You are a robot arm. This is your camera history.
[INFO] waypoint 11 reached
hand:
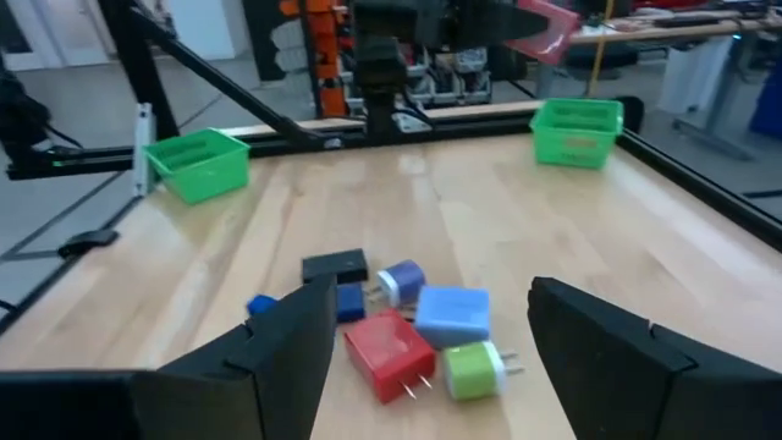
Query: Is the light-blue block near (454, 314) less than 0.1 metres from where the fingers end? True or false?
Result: False.
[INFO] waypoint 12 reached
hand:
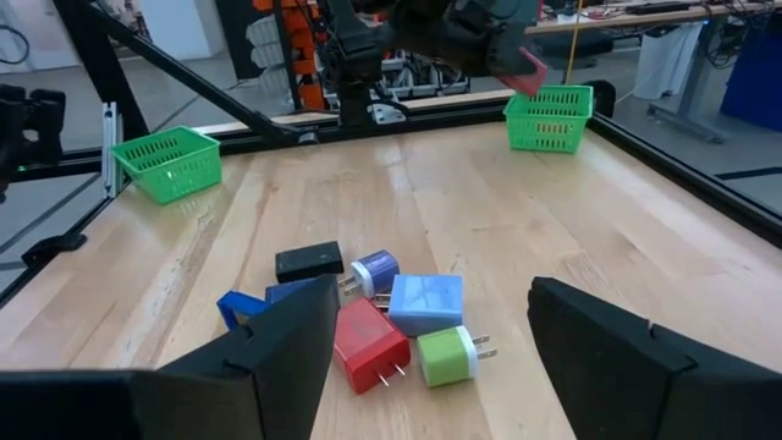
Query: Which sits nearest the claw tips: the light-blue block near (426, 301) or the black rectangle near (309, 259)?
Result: The light-blue block.
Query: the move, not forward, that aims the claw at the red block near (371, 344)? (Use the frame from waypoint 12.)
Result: Left: 0.026 metres / down: 0.115 metres.
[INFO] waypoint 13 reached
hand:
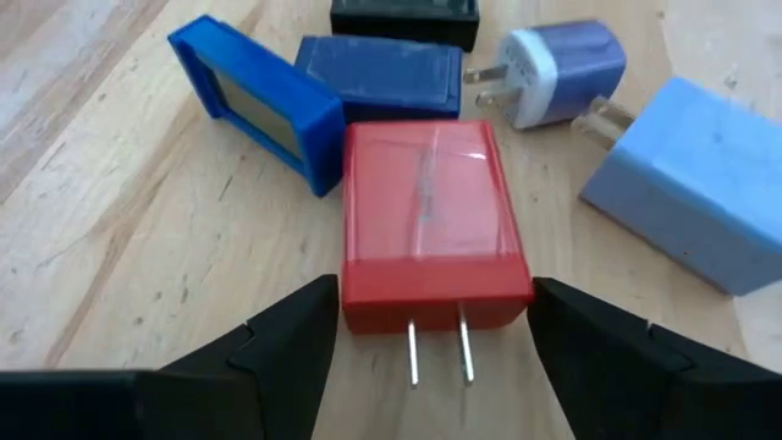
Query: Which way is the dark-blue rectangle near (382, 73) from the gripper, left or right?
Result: Left.
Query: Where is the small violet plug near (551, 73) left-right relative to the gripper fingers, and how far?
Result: Right: 0.041 metres.
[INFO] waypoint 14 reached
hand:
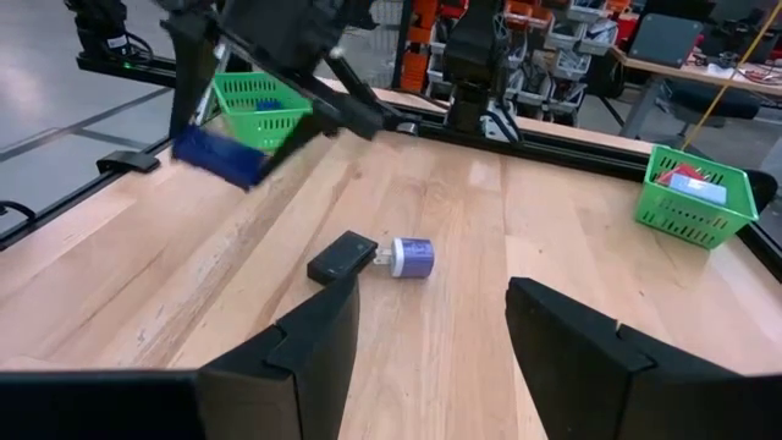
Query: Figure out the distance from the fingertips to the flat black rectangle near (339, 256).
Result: About 0.244 metres.
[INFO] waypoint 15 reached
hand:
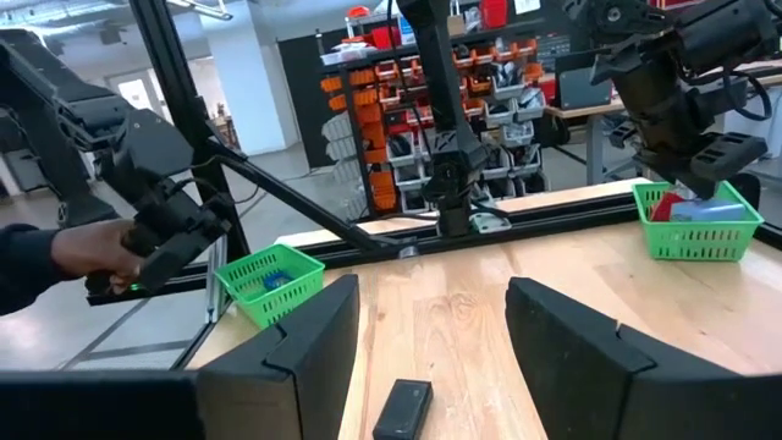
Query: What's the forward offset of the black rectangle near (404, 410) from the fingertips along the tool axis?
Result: About 0.159 metres.
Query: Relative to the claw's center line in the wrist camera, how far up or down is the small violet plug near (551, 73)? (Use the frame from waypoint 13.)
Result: Up: 0.056 metres.
